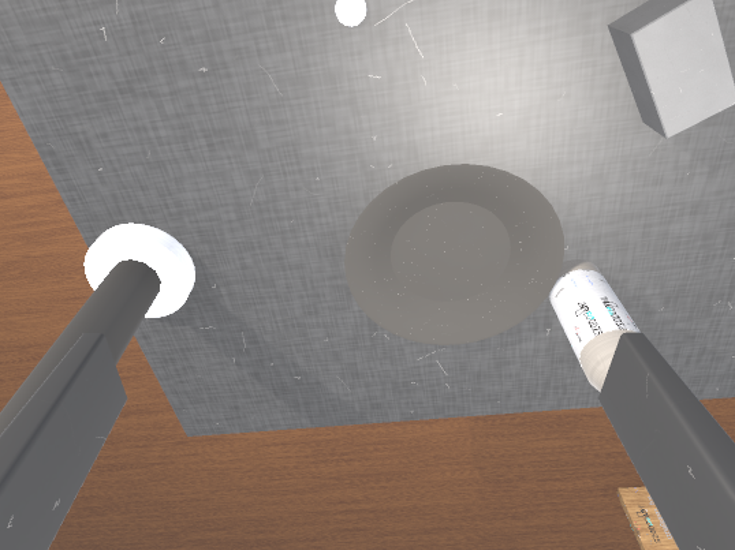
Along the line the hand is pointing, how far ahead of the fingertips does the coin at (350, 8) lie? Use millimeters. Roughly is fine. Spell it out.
two hundred ninety-three millimetres
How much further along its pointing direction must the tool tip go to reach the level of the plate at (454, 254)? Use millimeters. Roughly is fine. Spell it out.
two hundred ninety-three millimetres
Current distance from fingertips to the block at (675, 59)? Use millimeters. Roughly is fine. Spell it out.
three hundred eighteen millimetres
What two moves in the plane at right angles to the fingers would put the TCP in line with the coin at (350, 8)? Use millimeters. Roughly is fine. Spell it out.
left: seven millimetres, then up: thirty-three millimetres
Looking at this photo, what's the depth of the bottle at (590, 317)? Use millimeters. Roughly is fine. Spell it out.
three hundred sixty-seven millimetres
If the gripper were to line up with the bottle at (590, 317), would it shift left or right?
right
